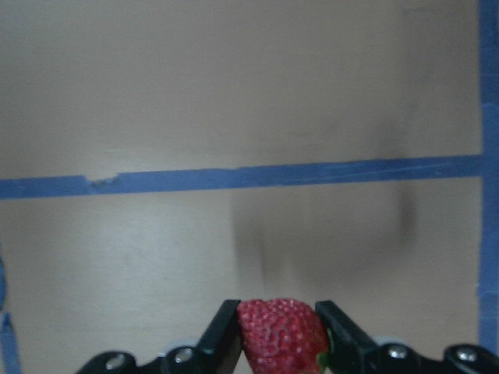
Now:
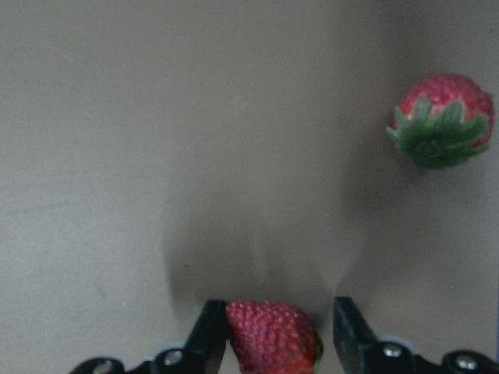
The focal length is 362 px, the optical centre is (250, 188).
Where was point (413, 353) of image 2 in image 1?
on the gripper
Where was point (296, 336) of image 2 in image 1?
moved
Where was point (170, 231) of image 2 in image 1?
out of view
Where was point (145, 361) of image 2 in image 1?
on the gripper
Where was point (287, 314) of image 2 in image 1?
moved
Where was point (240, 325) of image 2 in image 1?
moved
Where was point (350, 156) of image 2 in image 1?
out of view
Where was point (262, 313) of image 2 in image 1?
moved
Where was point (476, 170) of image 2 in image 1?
out of view
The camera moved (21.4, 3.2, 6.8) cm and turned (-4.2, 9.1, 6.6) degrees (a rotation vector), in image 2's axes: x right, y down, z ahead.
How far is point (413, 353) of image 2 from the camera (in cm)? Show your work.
In image 1: it moves with the camera, so can't triangulate
Estimated depth ≈ 11.1 cm
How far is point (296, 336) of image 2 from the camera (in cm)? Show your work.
In image 1: it moved, so can't triangulate
Estimated depth ≈ 13.4 cm
